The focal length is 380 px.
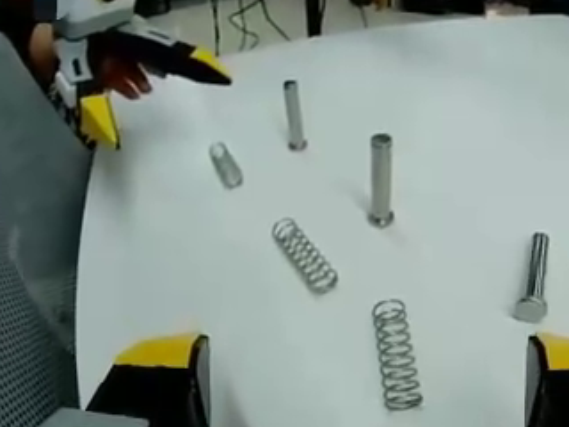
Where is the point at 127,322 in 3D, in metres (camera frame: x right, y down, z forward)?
(-0.094, 0.064, 0.201)

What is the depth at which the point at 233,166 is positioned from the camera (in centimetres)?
30.9

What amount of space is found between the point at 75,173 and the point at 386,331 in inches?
13.75

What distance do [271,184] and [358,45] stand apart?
412 mm

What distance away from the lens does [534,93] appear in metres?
0.367

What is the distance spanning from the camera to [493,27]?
25.83 inches

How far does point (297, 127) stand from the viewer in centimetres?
30.7

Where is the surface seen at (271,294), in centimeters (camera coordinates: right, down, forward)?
(-0.8, 4.4, 20.3)

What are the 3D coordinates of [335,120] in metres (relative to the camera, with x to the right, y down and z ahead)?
(0.048, -0.091, 0.358)

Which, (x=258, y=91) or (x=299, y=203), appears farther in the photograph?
(x=258, y=91)

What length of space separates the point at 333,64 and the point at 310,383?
45.6cm

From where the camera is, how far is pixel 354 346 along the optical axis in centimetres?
16.9

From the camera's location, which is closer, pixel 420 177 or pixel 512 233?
pixel 512 233

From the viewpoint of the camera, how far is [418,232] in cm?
22.1

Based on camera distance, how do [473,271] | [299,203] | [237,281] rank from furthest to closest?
[299,203], [237,281], [473,271]

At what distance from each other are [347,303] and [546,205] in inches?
6.22

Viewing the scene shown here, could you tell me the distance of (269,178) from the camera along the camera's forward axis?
292mm

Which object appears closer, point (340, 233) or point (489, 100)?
point (340, 233)

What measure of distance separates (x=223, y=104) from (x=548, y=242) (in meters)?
0.374

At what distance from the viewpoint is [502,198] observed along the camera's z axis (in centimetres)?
23.1

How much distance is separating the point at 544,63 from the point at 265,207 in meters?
0.515

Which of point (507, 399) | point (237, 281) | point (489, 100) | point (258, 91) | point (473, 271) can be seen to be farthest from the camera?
point (258, 91)

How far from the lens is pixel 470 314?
16.8cm
